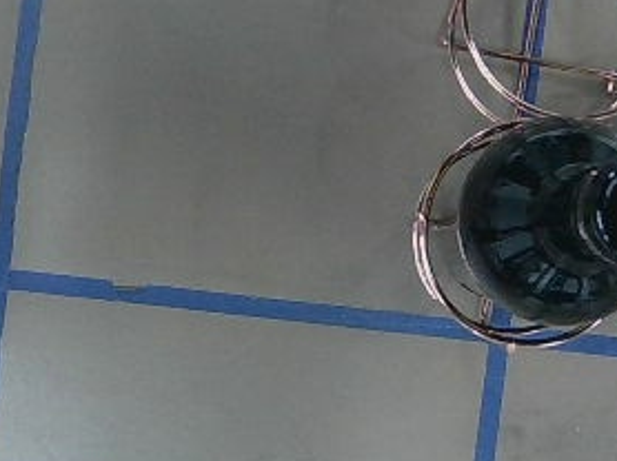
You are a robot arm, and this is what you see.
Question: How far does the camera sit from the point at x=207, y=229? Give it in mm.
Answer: Maybe 506mm.

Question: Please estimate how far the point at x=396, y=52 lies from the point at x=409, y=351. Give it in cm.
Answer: Estimated: 14.6cm.

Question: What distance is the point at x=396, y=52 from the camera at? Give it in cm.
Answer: Roughly 50.1cm from the viewpoint.

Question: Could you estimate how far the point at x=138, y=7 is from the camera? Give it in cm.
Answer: 51.0cm or so.

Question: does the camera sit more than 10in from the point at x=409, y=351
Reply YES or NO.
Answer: YES

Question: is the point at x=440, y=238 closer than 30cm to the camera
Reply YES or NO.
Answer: NO

